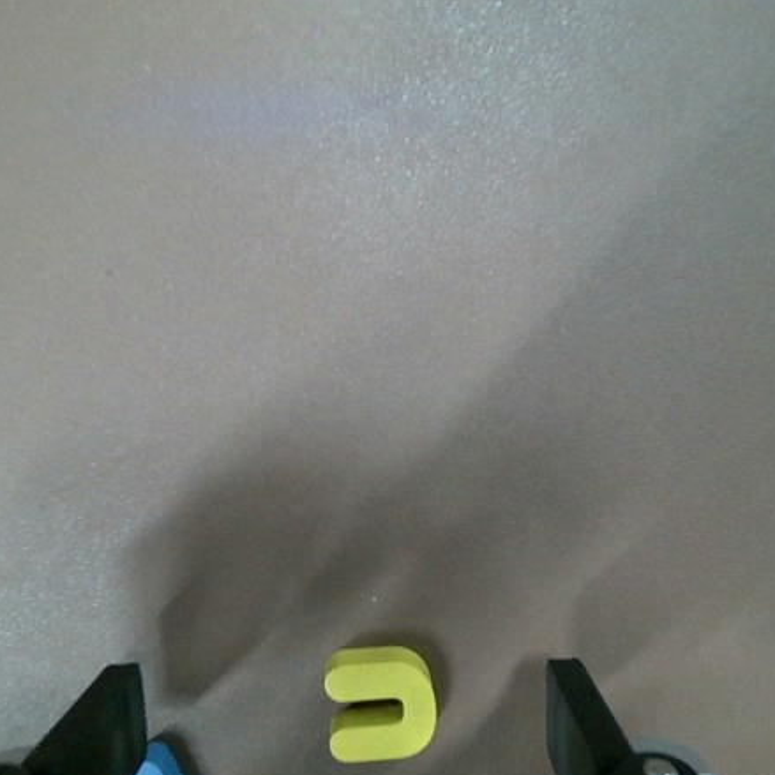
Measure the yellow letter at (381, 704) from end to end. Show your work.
Real size ≈ 2.5 cm
Edge pixels: (376, 647), (386, 759)
Apparent size = √((386 - 376)² + (759 - 647)²) = 112 px
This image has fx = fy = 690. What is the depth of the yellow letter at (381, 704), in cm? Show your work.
Distance = focal length × real size / apparent size = 690 × 2.5 / 112 = 15.4 cm
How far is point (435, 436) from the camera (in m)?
0.150
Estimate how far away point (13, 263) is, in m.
0.144
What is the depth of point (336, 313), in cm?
14.6
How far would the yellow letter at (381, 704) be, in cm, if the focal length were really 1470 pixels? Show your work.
Distance = focal length × real size / apparent size = 1470 × 2.5 / 112 = 32.8 cm
